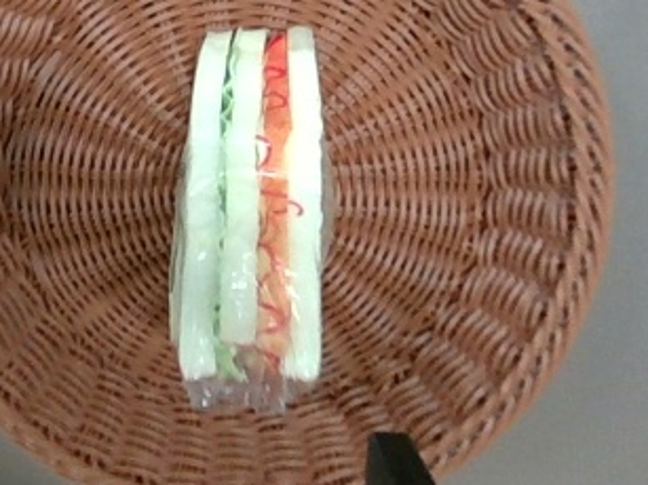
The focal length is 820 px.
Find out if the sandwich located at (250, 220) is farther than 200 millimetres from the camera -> Yes
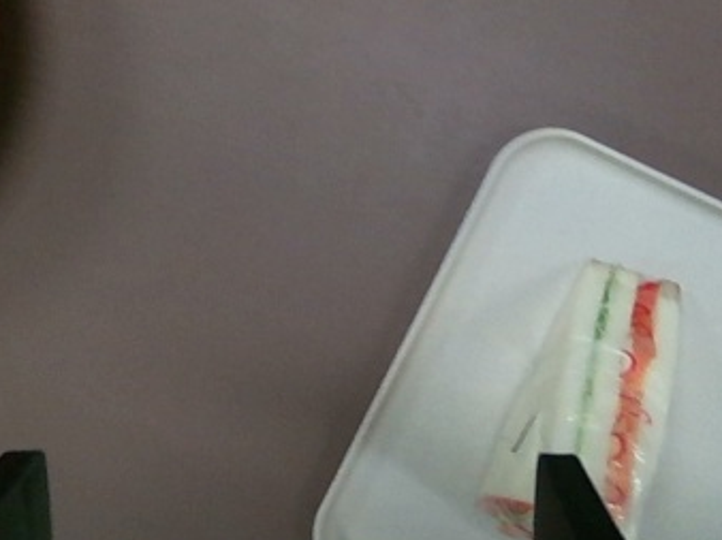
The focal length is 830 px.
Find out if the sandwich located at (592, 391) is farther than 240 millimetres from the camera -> Yes
